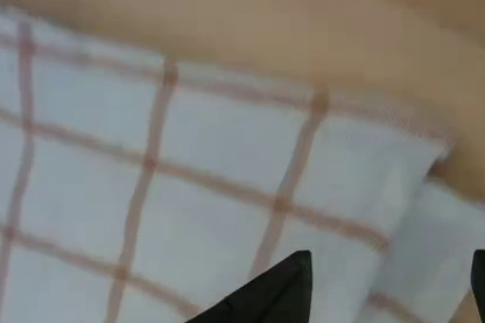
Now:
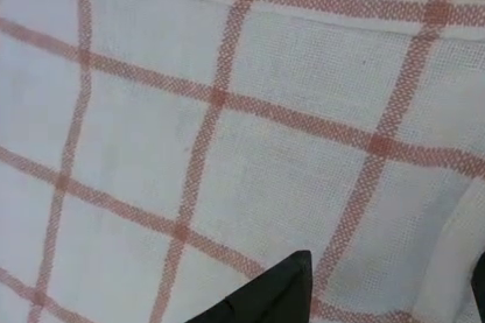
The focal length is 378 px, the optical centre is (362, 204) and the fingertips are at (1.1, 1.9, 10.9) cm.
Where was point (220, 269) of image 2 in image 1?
[159, 306]
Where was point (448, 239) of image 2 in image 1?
[338, 281]
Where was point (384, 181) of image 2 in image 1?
[285, 234]
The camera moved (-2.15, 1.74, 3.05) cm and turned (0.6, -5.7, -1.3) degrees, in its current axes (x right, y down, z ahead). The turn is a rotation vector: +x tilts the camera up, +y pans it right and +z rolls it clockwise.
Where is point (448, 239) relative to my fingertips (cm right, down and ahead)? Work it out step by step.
In image 1: (338, 281)
Lens distortion: small
Without the rotation = (338, 281) rotated by (-0.6, 5.7, 1.3) degrees = (374, 285)
Disparity in x = 374 - 448 = -74 px
Pixels from centre = 374 - 362 = 12 px
Depth = (focal length * move right - pixels from centre * move ahead) / disparity = (378 * (-2.15) - 12 * 3.05) / (-74) = (-812.7 - 36.6) / (-74) = -849.3 / (-74) = 11.5 cm
Right of the camera = (x - centre x) * depth / focal length = (448 - 362) * 11.5 / 378 = 2.6 cm
Down from the camera = (y - centre y) * depth / focal length = (239 - 204) * 11.5 / 378 = 1.1 cm
Offset = (right, down, depth) - fingertips = (2.6, 1.1, 11.5) - (1.1, 1.9, 10.9) = (1.5, -0.8, 0.6) cm
Is that point where the fingertips would close? maybe
